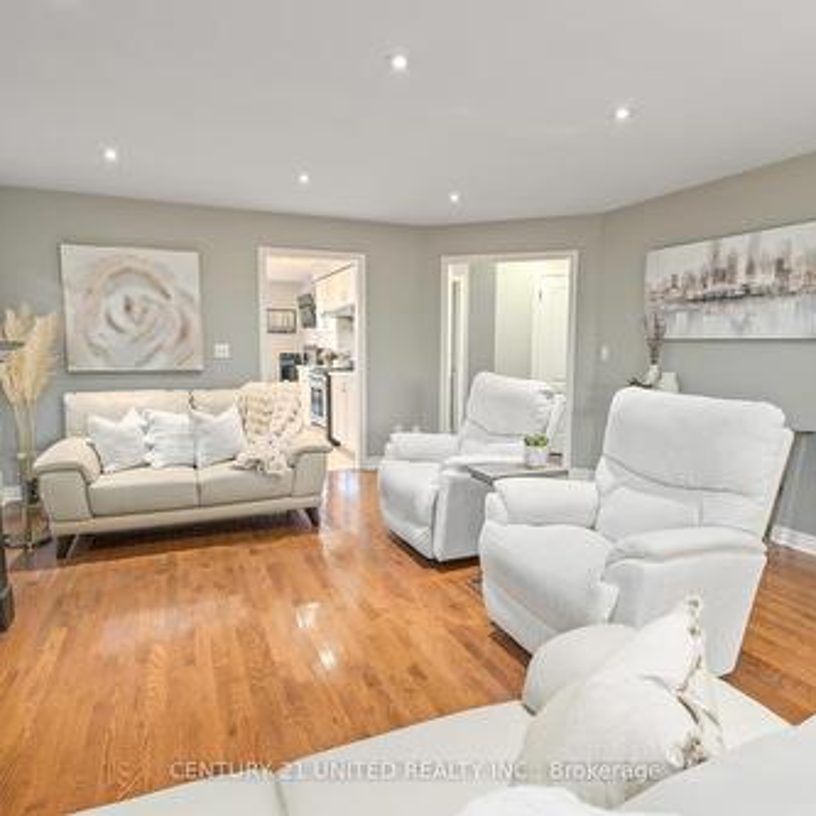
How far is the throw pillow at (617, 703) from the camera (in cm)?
71.6
